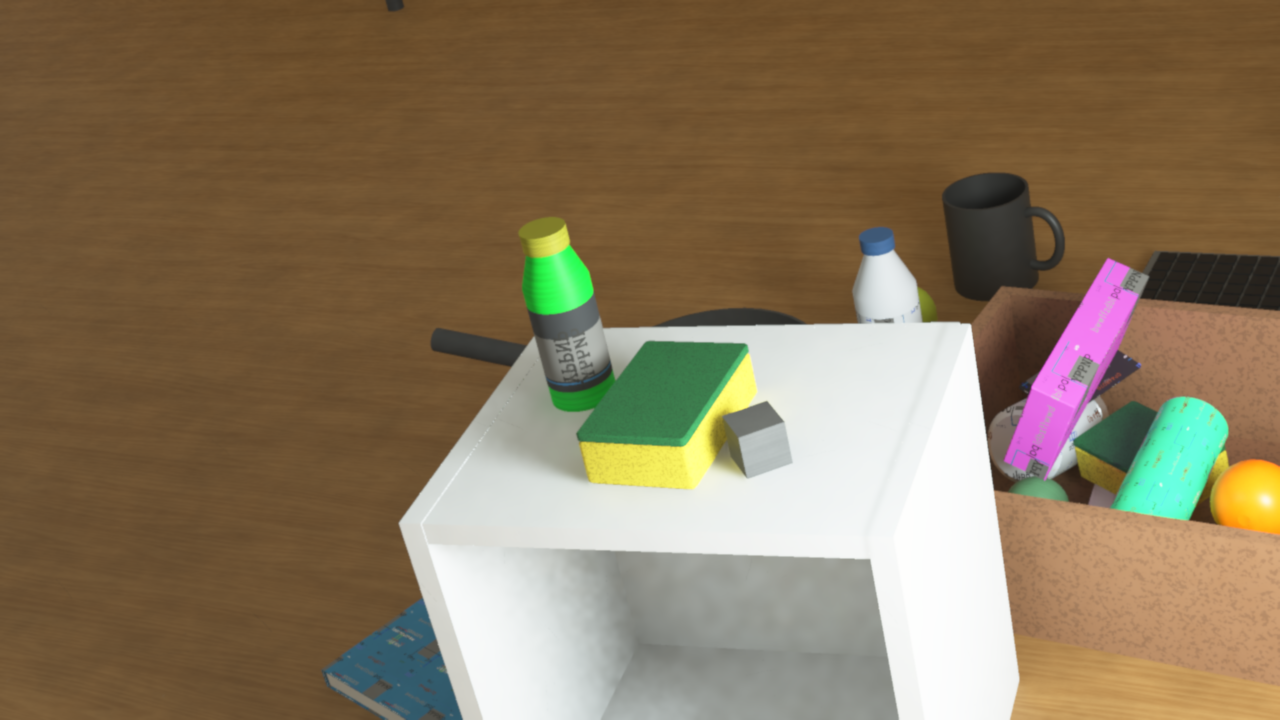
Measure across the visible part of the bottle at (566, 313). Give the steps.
Real size ≈ 4.2 cm
Opposite edges: (531, 322), (596, 306)
Apparent size = √((596 − 531)² + (322 − 306)²) = 67 px
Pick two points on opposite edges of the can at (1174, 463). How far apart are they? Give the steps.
Real size ≈ 5.1 cm
Opposite edges: (1141, 447), (1206, 479)
Apparent size = √((1206 − 1141)² + (479 − 447)²) = 72 px
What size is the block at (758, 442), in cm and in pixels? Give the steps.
Real size ≈ 4.0 cm
Opposite edges: (747, 407), (768, 471)
Apparent size = √((768 − 747)² + (471 − 407)²) = 67 px
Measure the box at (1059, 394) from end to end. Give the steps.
Real size ≈ 18.8 cm
Opposite edges: (1019, 468), (1130, 268)
Apparent size = √((1130 − 1019)² + (468 − 268)²) = 229 px
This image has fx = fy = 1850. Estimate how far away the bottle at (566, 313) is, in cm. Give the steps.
Distance from the camera = focal length × real size / apparent size = 1850 × 4.2 / 67 = 116.0 cm
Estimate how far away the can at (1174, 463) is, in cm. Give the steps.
Distance from the camera = focal length × real size / apparent size = 1850 × 5.1 / 72 = 131.0 cm
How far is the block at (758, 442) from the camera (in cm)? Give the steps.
Distance from the camera = focal length × real size / apparent size = 1850 × 4.0 / 67 = 110.4 cm
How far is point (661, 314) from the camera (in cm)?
193.8
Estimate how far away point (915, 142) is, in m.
2.19
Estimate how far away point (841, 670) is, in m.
1.35
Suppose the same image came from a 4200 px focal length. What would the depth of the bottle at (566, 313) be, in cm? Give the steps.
Distance from the camera = focal length × real size / apparent size = 4200 × 4.2 / 67 = 263.3 cm
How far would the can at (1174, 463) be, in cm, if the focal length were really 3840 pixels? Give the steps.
Distance from the camera = focal length × real size / apparent size = 3840 × 5.1 / 72 = 272.0 cm
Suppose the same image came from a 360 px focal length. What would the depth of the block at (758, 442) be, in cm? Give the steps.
Distance from the camera = focal length × real size / apparent size = 360 × 4.0 / 67 = 21.5 cm
